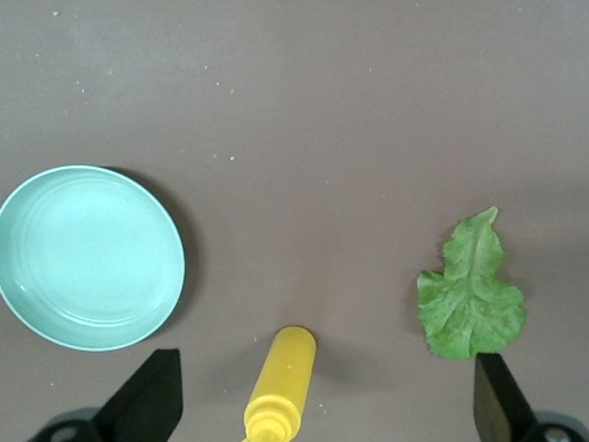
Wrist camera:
### Suppose something hits the lettuce leaf on the side opposite the yellow squeeze bottle @ (275, 406). Does the lettuce leaf move right or left in the image?
left

### Exchanging the yellow squeeze bottle @ (275, 406) with the lettuce leaf, does the yellow squeeze bottle @ (275, 406) travel toward the image's left or right side?
right

